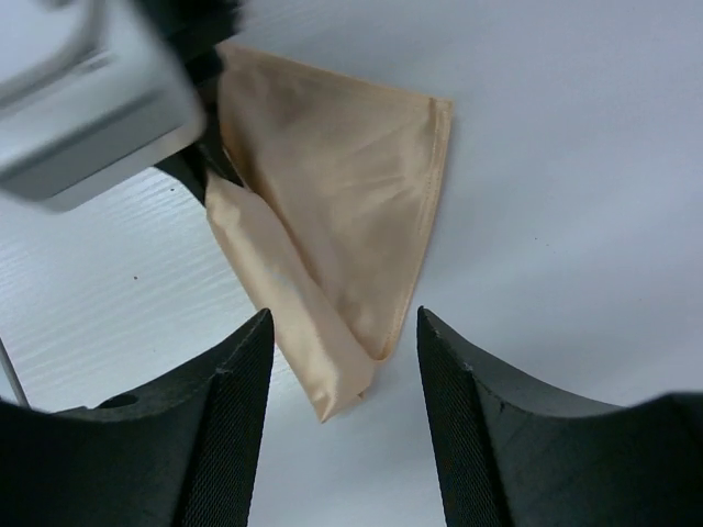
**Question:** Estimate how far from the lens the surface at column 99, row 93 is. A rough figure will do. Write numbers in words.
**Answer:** Seventy-one millimetres

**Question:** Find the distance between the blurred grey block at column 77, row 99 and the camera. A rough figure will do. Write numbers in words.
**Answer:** Seventy-one millimetres

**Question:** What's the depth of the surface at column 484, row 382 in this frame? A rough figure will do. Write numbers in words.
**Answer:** Eighty-nine millimetres

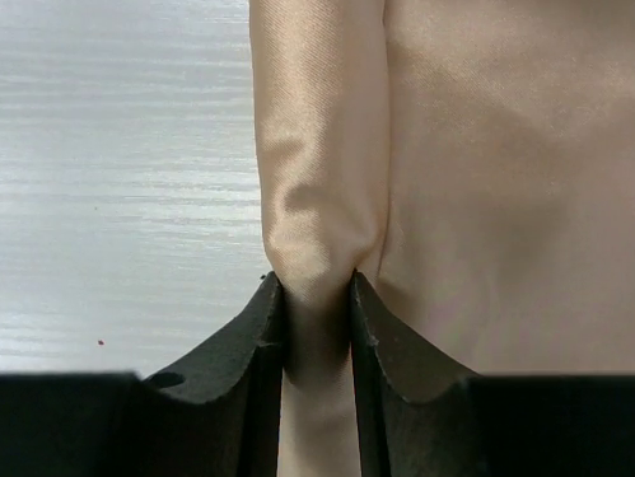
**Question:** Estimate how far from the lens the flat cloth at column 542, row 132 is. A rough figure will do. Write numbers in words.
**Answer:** One hundred thirty-four millimetres

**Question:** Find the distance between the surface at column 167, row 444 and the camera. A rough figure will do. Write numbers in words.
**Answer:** Forty-six millimetres

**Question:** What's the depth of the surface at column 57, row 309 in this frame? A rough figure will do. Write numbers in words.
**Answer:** One hundred seventy-five millimetres

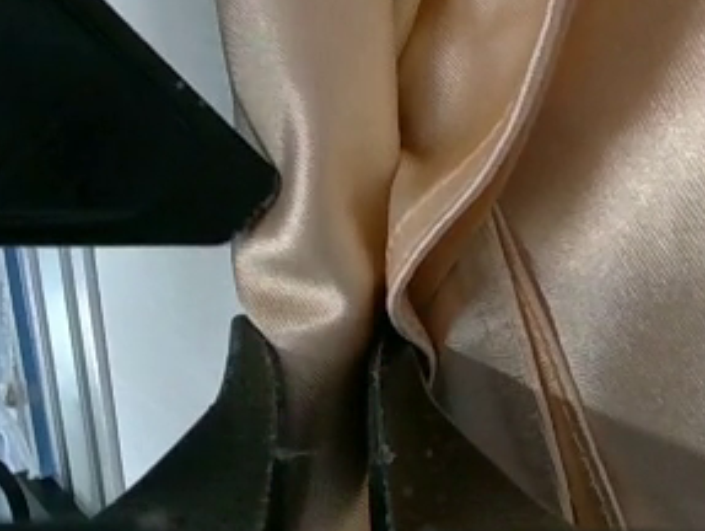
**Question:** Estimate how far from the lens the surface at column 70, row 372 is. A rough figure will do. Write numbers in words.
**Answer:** Two hundred ninety-seven millimetres

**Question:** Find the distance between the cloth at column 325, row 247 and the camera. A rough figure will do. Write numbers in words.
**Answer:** One hundred thirty-two millimetres

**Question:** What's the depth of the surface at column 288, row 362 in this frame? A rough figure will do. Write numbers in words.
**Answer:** One hundred thirty millimetres

